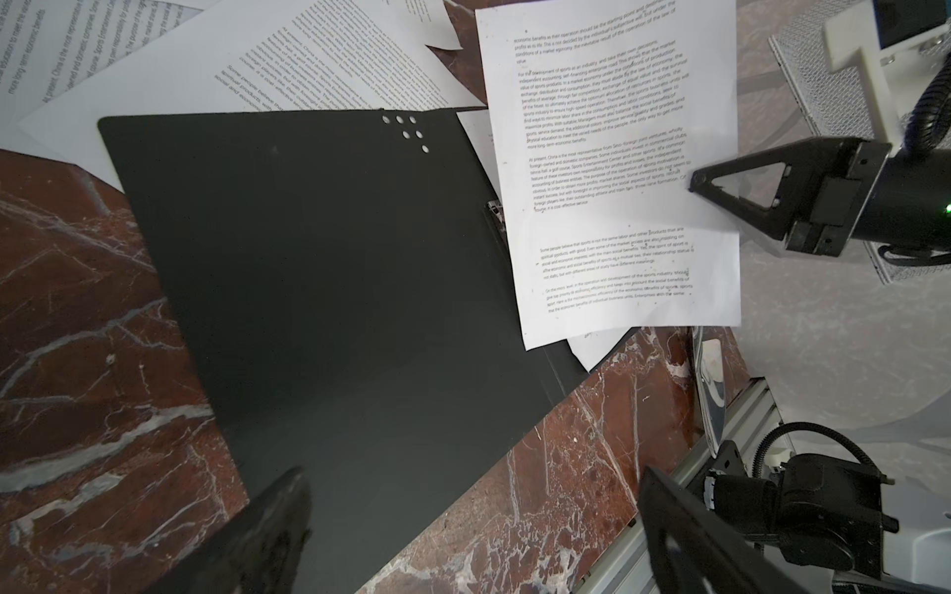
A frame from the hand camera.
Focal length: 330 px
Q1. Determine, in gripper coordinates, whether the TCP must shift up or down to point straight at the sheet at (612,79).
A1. In the tool frame, the vertical direction toward the sheet at (612,79) is up.

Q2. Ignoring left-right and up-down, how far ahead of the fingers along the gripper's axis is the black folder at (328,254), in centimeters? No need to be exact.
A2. 18 centimeters or so.

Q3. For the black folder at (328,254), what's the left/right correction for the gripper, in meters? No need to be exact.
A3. Roughly 0.11 meters left for the black folder at (328,254).

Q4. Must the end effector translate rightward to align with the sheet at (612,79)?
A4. Yes.

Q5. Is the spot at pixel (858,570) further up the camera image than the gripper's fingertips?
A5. No.

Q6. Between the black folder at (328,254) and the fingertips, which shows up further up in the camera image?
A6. The black folder at (328,254) is further up in the camera image.

